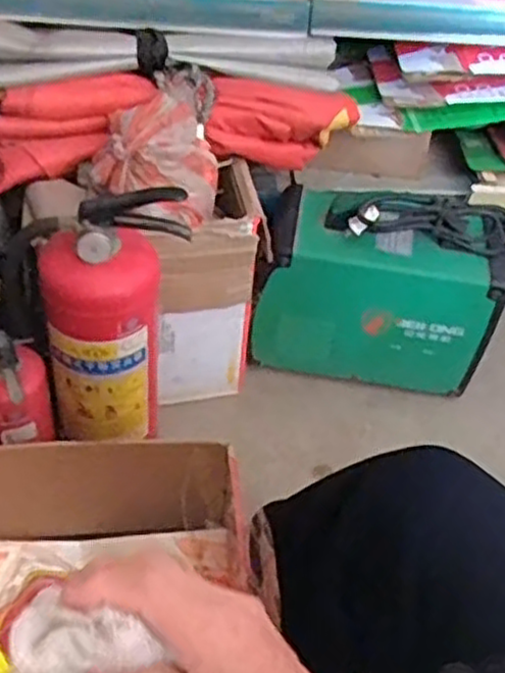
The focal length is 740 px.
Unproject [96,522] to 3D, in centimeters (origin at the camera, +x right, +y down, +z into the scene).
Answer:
(-17.8, 21.3, 87.5)

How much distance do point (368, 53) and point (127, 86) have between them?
447 millimetres

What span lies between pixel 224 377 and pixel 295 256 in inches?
9.12

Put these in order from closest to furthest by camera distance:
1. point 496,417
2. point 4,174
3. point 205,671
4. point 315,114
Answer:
point 205,671 < point 4,174 < point 315,114 < point 496,417

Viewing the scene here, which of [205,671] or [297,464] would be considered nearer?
[205,671]

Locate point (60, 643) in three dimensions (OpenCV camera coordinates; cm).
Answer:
(-7.8, 12.5, 31.4)

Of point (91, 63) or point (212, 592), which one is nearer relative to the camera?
point (212, 592)

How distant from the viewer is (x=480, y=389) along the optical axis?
45.97 inches

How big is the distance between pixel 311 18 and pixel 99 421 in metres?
0.61

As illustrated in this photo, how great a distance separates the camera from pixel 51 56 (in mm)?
927

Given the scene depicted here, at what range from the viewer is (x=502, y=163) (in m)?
1.20

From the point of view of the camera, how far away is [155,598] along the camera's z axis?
12.41 inches

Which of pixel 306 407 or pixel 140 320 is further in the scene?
pixel 306 407

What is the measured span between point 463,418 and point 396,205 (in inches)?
14.10

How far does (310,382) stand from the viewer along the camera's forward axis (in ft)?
3.84

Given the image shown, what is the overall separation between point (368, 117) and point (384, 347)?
34.6 cm

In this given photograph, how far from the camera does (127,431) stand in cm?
93.8

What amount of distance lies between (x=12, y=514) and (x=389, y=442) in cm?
55.4

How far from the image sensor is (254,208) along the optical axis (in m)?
0.95

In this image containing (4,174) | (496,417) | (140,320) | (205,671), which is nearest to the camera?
(205,671)

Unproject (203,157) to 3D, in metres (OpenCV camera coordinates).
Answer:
(-0.060, -0.220, 0.909)

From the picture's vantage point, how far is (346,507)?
621 mm

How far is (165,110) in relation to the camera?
2.881ft
